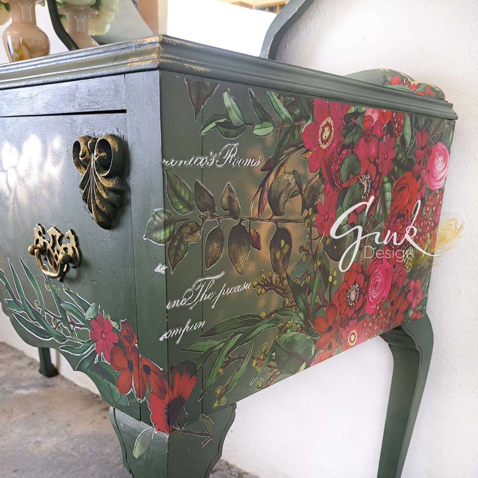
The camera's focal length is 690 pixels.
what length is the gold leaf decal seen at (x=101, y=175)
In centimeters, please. 10.0 centimeters.
